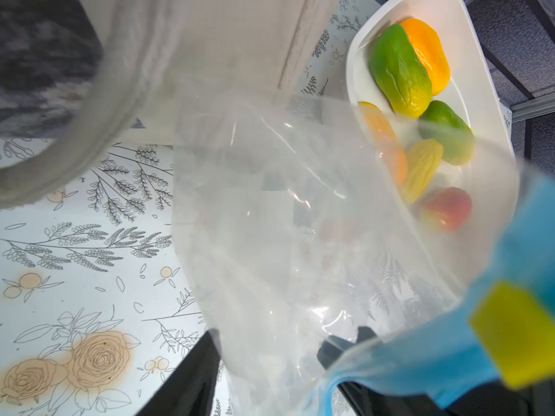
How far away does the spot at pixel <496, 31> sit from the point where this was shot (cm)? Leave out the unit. 41.7
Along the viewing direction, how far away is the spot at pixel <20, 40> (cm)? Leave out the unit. 8.0
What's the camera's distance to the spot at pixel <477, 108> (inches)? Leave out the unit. 14.4
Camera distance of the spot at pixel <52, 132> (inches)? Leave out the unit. 4.7
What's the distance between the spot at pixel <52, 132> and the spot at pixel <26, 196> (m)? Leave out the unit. 0.037
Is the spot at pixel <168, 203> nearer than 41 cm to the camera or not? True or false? True
